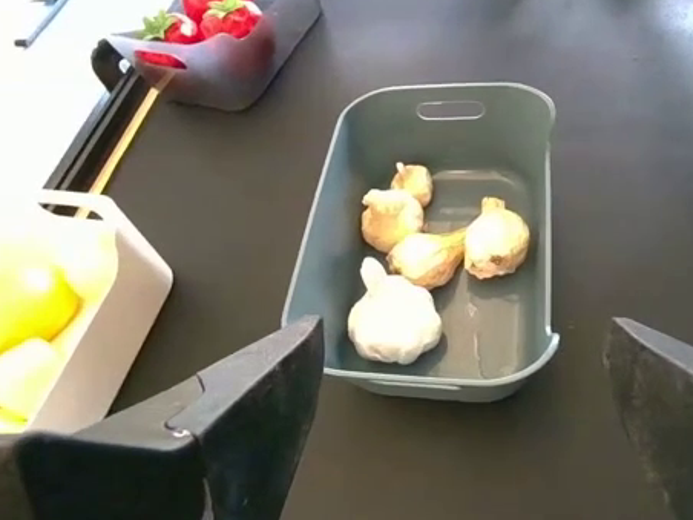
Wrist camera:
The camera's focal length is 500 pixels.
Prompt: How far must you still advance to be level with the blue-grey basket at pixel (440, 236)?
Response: 22.3cm

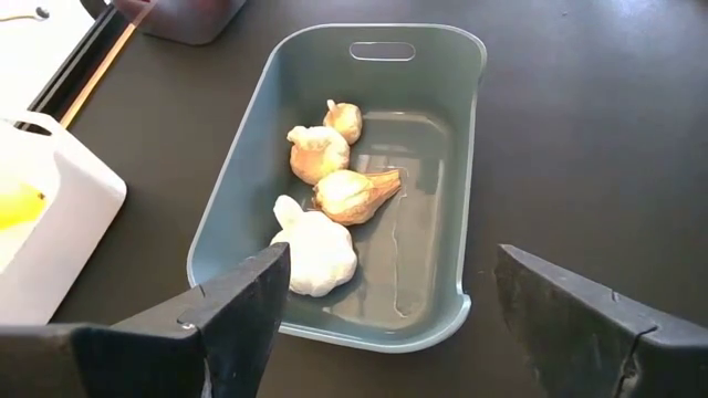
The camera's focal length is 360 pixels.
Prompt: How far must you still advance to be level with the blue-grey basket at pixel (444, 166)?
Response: 17.2cm

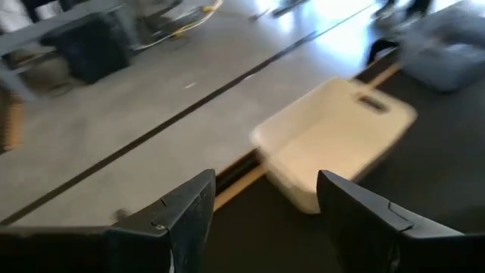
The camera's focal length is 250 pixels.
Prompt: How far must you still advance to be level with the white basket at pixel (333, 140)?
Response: 29.4cm

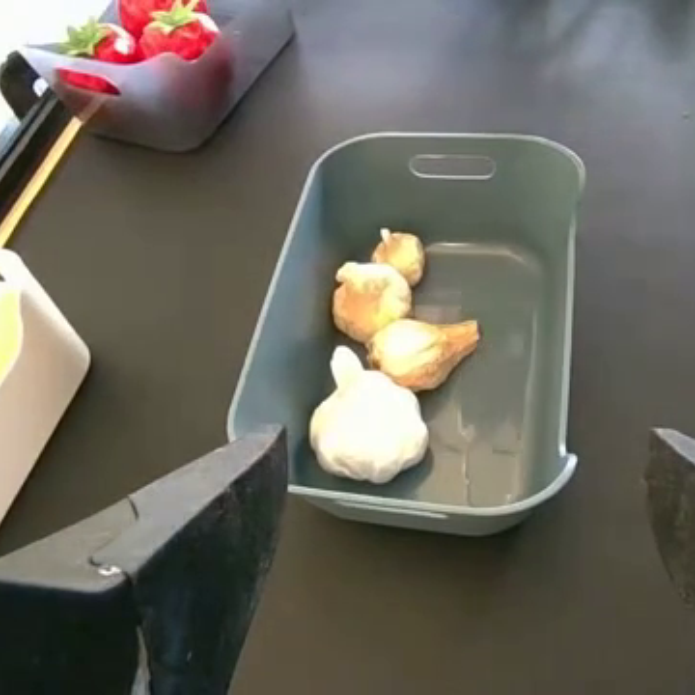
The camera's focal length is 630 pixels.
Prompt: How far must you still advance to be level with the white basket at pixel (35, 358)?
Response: 22.1cm

